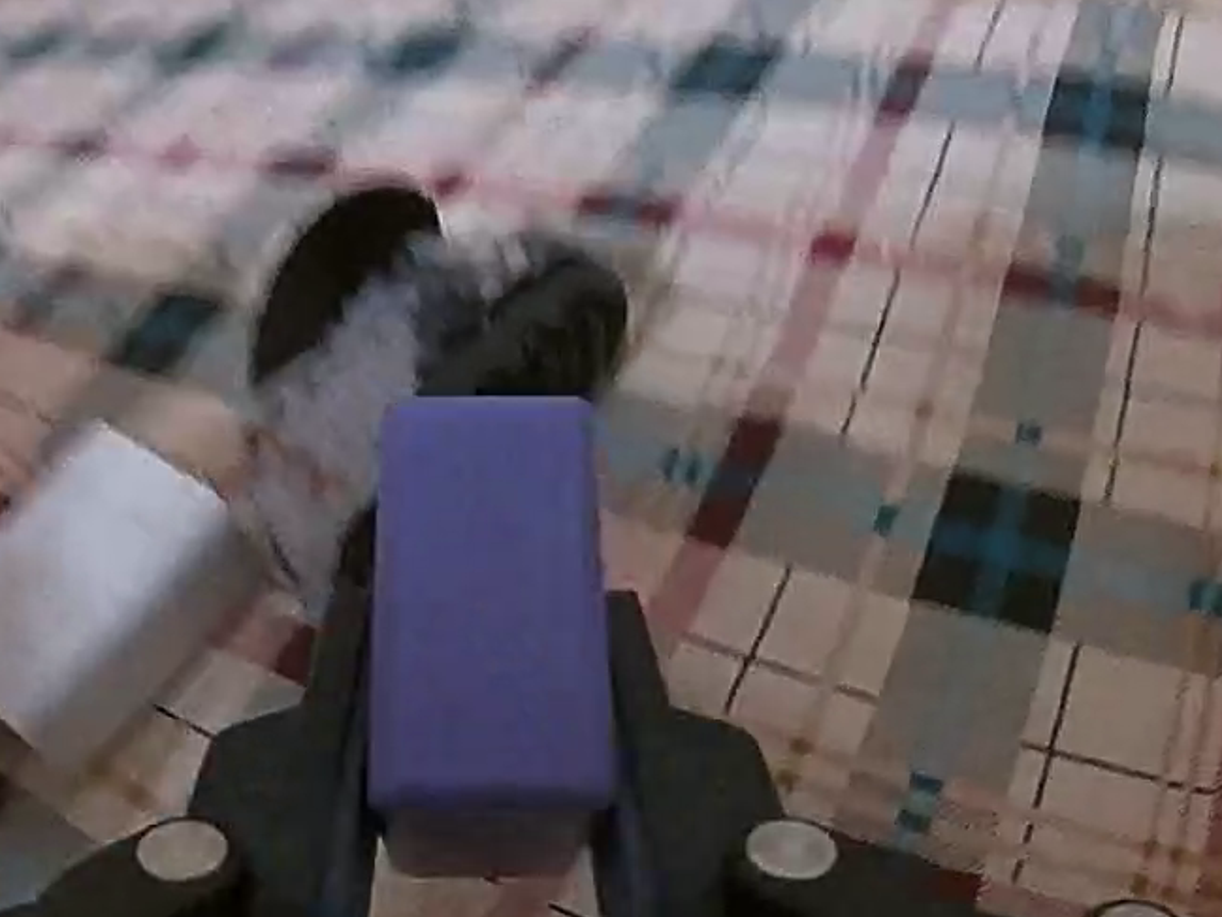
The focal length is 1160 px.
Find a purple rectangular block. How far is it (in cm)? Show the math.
Location: (494, 701)
Edge pixels: (371, 636), (605, 636)
Apparent size = 605 - 371 = 234 px
Actual size ≈ 1.9 cm
Distance = focal length · actual size / apparent size = 1160 · 1.9 / 234 = 9.4 cm
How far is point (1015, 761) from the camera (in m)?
0.129
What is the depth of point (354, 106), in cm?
28.9
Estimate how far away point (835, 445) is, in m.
0.175
